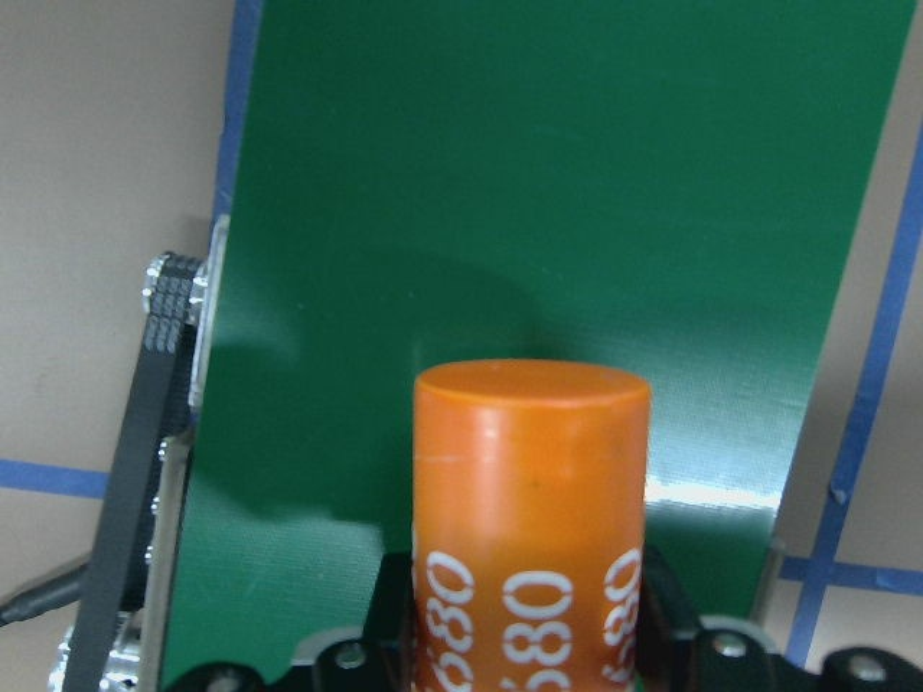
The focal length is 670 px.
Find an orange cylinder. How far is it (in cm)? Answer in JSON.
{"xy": [530, 447], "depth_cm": 11.5}
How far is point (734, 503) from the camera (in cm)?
17.3
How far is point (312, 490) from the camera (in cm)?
16.7
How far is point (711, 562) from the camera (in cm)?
17.4
